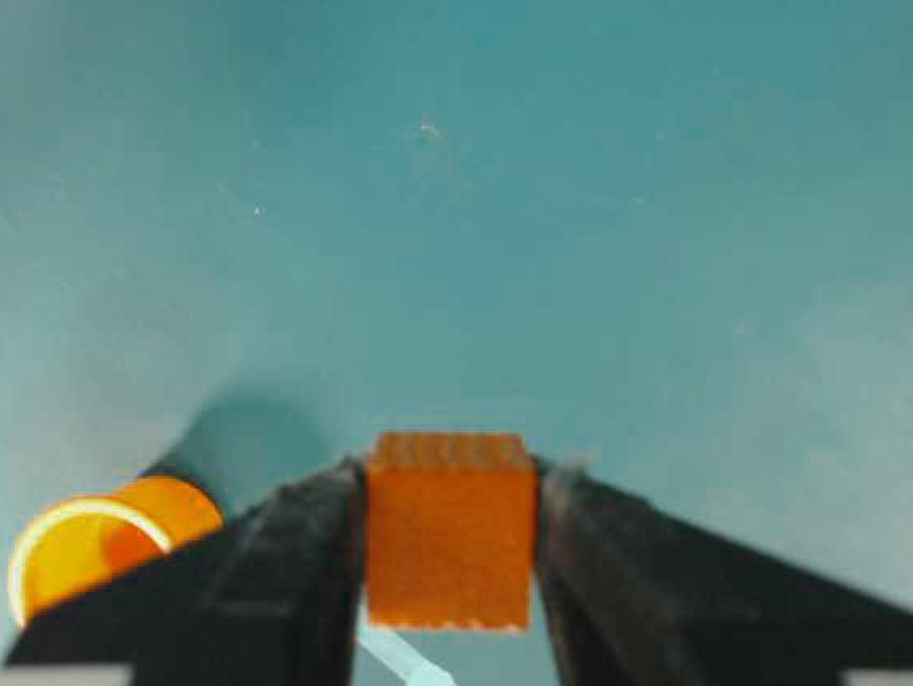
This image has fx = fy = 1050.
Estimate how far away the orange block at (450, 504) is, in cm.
14.3
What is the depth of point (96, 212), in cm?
31.2
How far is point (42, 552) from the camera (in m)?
0.310
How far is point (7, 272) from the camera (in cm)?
32.1
